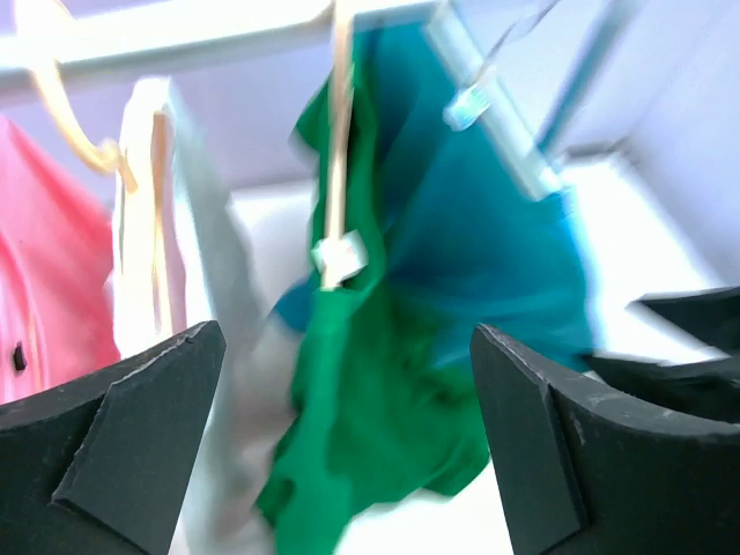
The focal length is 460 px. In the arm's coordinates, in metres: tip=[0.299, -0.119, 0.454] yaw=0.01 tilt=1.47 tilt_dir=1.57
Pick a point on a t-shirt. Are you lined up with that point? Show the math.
T-shirt: at (370, 405)
Where the gripper would land, going straight down: (319, 507)
Gap right in the picture ≈ 0.050 m
Gap up in the picture ≈ 0.094 m
Picture right, in the arm's axes = (cos(yaw), sin(yaw)) = (cos(0.01), sin(0.01)) = (1.000, 0.010)
Picture up, in the arm's axes = (-sin(yaw), cos(yaw)) = (-0.010, 1.000)
Move = gap right × picture right + gap up × picture up = 0.050 × (1.000, 0.010) + 0.094 × (-0.010, 1.000) = (0.049, 0.095) m
Goal = tip + move = (0.299, -0.119) + (0.049, 0.095) = (0.348, -0.024) m
Distance to move = √(0.049² + 0.095²) = 0.107 m
Lined up (within 0.02 m)? 0.107 ≥ 0.02, so no
